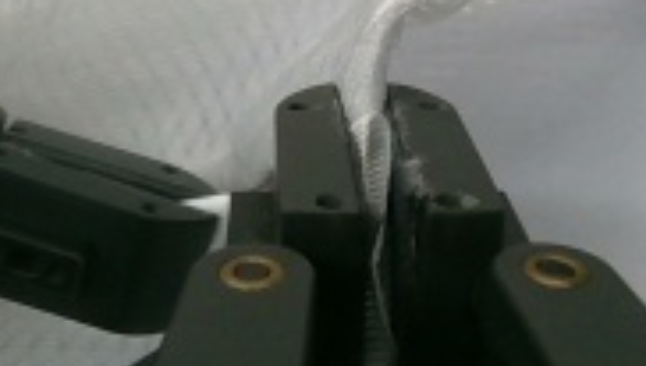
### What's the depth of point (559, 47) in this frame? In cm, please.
Roughly 20.0 cm from the viewpoint.

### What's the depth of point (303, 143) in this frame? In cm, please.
Roughly 9.3 cm from the viewpoint.

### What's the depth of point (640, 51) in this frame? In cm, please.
Roughly 19.2 cm from the viewpoint.

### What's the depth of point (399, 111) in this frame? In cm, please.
Roughly 10.3 cm from the viewpoint.

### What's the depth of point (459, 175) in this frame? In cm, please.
Roughly 8.4 cm from the viewpoint.

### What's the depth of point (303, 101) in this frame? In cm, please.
Roughly 11.1 cm from the viewpoint.

